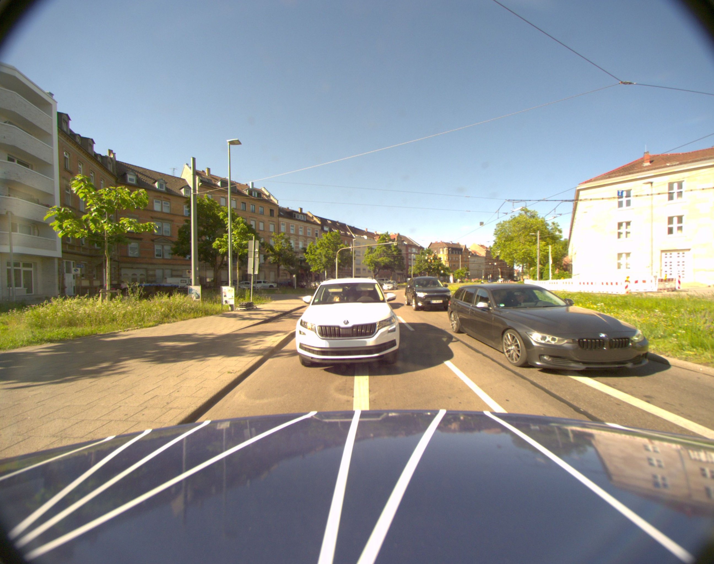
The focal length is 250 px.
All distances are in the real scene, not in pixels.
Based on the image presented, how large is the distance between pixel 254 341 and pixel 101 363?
298 centimetres

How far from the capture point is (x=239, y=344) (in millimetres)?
6590

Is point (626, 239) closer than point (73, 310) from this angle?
No

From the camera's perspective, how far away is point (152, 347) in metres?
6.10

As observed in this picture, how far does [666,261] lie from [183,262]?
63714 millimetres

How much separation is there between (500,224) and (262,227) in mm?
56725

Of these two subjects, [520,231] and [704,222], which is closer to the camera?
[704,222]

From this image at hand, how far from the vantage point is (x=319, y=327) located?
412 centimetres

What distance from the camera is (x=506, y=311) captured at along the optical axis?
6.13 m

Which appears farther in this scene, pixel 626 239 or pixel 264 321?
pixel 626 239

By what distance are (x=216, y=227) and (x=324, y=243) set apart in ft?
59.5

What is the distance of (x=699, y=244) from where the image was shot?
82.3 feet

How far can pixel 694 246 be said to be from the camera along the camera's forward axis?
25262 millimetres

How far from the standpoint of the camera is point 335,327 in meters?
4.09

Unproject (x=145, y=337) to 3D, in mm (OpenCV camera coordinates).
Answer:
(-6002, 1493, 7061)

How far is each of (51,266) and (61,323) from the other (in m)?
25.4

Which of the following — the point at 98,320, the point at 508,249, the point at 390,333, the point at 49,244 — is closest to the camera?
the point at 390,333

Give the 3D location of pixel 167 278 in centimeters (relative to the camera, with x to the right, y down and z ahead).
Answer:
(-2835, -98, 3712)

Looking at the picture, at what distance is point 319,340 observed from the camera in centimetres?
396

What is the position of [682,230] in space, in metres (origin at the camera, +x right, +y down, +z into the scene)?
(33.34, -5.56, 25.79)

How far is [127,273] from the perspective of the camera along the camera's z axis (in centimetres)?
3652

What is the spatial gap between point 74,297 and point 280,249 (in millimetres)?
22073

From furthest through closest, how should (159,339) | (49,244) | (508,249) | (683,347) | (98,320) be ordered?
(508,249)
(49,244)
(98,320)
(159,339)
(683,347)
